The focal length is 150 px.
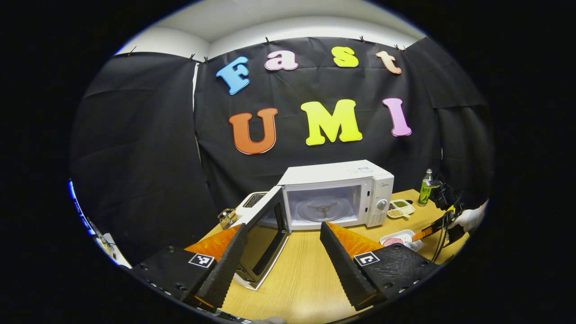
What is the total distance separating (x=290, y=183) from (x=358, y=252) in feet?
1.178

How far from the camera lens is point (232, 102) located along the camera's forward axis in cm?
76.3

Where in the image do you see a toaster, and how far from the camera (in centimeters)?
(252, 200), 51.5 centimeters

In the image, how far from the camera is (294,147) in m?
0.778

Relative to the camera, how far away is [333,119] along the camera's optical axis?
0.734 m

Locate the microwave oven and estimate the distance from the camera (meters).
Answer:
(342, 191), 0.587 meters

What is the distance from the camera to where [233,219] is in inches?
20.34

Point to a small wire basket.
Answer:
[227,218]

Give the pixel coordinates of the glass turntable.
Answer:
(321,211)

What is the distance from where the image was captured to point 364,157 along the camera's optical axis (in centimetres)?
72.5

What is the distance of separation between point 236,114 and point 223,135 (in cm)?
16.0

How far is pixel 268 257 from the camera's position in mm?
320

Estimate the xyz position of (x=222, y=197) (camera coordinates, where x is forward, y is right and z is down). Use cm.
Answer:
(85.7, -41.9, 24.8)

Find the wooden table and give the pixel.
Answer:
[306,279]

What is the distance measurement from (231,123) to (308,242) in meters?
0.791

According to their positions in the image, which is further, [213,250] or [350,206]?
[350,206]

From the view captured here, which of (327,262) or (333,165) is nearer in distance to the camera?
(327,262)

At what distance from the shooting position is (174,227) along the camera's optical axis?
1.989ft

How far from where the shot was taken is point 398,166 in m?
0.686

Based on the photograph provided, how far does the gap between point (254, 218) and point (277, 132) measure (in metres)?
0.597

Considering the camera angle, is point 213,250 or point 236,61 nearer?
point 213,250

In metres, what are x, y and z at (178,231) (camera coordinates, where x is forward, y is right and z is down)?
(0.616, -0.683, 0.483)
